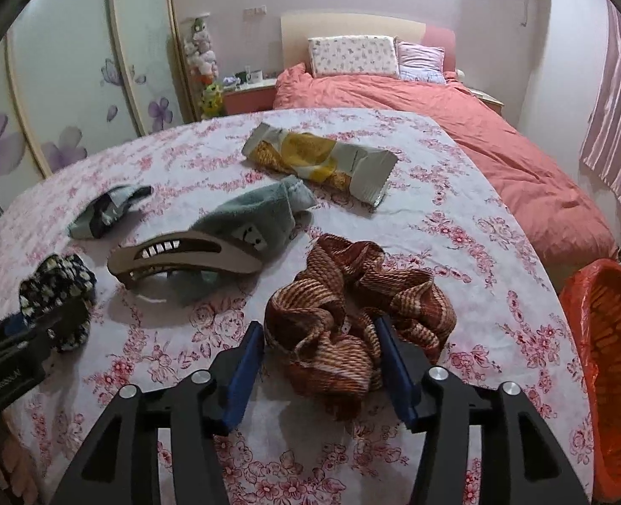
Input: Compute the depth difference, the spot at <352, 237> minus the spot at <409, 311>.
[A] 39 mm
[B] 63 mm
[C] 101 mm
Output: [B] 63 mm
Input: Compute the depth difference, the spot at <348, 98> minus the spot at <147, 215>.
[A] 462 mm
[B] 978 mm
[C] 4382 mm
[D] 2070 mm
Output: [B] 978 mm
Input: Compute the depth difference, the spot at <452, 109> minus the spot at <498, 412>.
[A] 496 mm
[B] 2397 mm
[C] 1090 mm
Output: [C] 1090 mm
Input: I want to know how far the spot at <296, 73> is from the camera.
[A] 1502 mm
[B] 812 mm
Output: [A] 1502 mm
